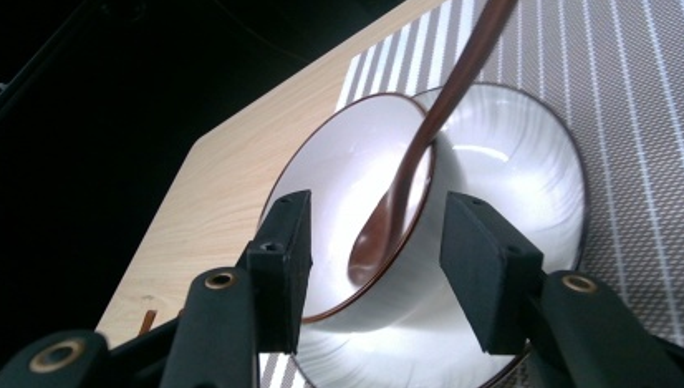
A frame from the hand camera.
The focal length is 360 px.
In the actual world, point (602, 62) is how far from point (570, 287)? The distance is about 18.1 cm.
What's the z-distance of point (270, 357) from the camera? Estimated at 25.8 cm.
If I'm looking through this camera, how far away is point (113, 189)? Around 116.9 cm.
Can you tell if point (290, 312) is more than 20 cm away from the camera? No.
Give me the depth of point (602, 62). It's about 19.1 cm away.
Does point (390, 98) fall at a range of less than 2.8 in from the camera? No.
